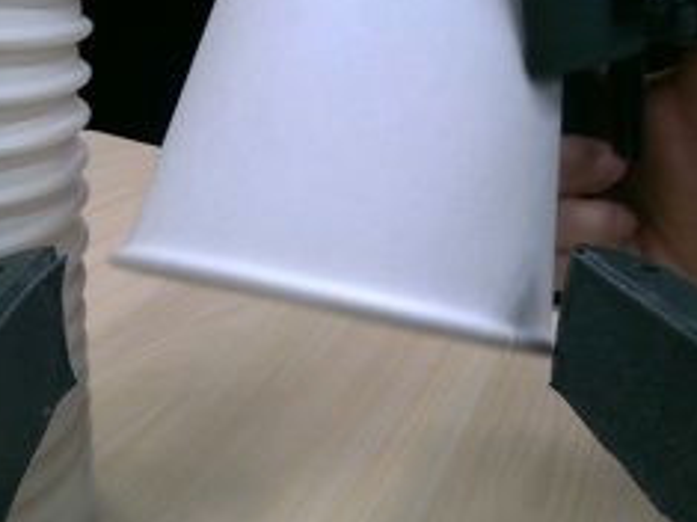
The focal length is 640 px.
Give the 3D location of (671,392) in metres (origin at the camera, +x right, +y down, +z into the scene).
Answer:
(0.036, 0.015, 0.080)

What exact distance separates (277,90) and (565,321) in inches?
2.20

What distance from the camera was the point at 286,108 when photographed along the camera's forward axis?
10.3 centimetres

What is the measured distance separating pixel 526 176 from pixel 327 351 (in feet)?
0.810

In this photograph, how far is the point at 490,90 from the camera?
4.24 inches

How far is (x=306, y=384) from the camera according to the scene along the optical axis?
1.038ft

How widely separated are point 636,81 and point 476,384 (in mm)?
201

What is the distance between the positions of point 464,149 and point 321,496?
186 mm

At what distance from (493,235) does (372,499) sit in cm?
17.9

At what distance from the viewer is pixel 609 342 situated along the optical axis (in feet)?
0.294

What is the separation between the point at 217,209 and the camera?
101mm

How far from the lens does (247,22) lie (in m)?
0.108

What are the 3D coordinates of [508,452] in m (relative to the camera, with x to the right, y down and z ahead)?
(0.068, 0.084, 0.299)

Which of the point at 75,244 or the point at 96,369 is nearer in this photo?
the point at 75,244

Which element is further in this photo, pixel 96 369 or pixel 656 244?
pixel 96 369

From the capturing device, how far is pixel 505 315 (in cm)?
10.7

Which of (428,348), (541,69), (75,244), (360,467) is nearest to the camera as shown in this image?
(541,69)

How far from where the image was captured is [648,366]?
0.083 metres

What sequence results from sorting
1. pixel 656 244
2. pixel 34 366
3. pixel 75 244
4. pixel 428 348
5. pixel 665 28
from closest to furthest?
pixel 34 366
pixel 665 28
pixel 75 244
pixel 656 244
pixel 428 348

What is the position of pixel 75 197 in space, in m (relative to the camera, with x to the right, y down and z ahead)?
(-0.073, -0.017, 0.163)

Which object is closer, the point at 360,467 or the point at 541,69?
the point at 541,69

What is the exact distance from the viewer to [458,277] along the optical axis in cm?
10.4

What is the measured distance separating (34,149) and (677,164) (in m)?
0.174
